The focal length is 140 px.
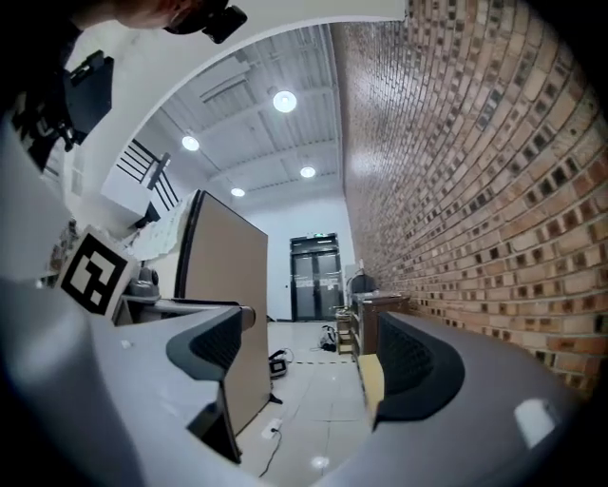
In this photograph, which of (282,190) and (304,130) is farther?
(282,190)

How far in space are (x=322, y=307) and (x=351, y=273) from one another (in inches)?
66.79

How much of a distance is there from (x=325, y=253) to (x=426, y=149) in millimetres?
4535

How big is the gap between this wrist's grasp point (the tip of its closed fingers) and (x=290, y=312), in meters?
5.329

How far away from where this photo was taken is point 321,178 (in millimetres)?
5842

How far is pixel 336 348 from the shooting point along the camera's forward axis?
2308mm

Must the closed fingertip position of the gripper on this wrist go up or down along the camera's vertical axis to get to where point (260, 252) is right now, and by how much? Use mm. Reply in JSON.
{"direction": "down", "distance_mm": 64}

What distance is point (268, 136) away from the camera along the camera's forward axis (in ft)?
12.757

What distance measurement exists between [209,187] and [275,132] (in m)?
3.469

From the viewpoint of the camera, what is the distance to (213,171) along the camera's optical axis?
4864 millimetres

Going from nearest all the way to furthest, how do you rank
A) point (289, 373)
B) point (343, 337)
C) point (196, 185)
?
point (289, 373) → point (343, 337) → point (196, 185)

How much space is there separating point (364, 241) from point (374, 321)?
229.5cm

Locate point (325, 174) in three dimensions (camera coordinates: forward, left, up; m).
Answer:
(5.750, -0.767, 2.807)

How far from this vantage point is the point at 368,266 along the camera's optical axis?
2.958 metres

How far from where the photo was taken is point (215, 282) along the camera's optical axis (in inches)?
31.97

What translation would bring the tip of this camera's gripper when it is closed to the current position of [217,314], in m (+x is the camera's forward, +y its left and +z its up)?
(-0.045, 0.039, 0.016)

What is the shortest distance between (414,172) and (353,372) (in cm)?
237.4

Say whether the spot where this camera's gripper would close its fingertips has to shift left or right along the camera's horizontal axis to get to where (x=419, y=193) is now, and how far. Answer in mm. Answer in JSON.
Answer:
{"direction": "right", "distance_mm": 860}

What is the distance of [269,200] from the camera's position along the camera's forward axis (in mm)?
6081

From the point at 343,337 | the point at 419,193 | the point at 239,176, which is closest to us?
the point at 419,193

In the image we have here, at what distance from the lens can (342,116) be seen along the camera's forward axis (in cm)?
292.6

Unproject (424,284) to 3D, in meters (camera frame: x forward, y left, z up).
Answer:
(0.944, -0.939, -0.354)

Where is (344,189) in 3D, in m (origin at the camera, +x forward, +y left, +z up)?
(5.342, -1.447, 1.992)

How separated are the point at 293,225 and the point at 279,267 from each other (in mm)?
1680

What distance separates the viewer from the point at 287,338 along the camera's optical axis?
3.157 m

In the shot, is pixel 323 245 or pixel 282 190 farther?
pixel 282 190

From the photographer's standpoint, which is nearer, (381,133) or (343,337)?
(381,133)
